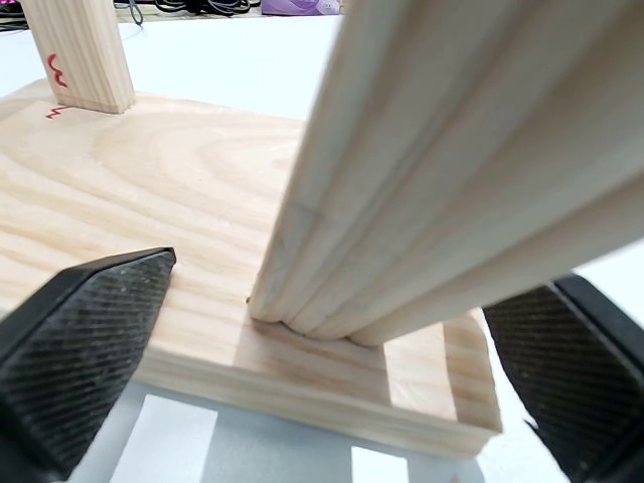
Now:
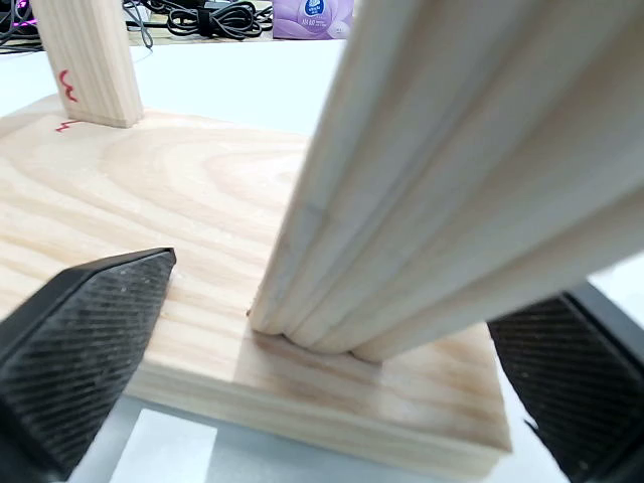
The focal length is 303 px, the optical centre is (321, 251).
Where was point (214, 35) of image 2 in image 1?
[202, 11]
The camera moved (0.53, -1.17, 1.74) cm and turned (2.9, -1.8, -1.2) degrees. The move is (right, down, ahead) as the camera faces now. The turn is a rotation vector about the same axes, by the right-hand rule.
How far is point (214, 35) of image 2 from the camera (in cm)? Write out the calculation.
Same point in image 1: (202, 11)
Lens distortion: small
Without the rotation = (202, 11) rotated by (-2.9, 1.8, 1.2) degrees = (222, 35)
Shift in x = 222 - 214 = 8 px, too small to triangulate
Depth by eye ≈ 44.6 cm
